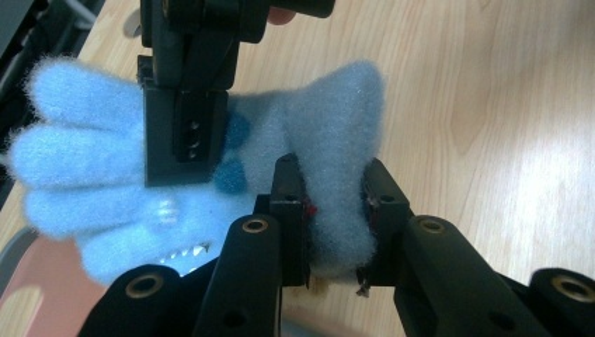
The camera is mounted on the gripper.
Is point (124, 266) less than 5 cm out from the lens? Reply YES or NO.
NO.
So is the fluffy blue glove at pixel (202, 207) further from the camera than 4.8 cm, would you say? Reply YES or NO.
YES.
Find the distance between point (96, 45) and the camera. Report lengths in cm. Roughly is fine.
Approx. 41 cm.
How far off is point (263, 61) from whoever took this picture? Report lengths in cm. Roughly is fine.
Approx. 30 cm.
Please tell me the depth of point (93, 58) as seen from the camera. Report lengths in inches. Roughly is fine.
Approx. 16 in.
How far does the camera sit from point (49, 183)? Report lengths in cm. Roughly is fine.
Approx. 10 cm.
